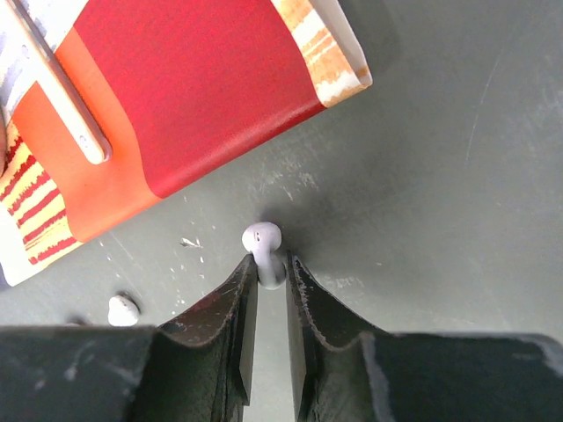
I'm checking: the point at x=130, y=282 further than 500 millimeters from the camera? no
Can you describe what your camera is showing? Two black gripper fingers are around a small white earbud-like object on a dark grey surface, with another small white object at the lower left and a red and orange item with a pale stick on it at the upper left.
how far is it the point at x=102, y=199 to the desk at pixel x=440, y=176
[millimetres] around 166 millimeters
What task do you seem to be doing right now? I seem to be picking up a small white object that looks like an earbud.
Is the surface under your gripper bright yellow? No, the surface is dark grey.
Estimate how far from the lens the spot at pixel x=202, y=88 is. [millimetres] around 123 millimeters
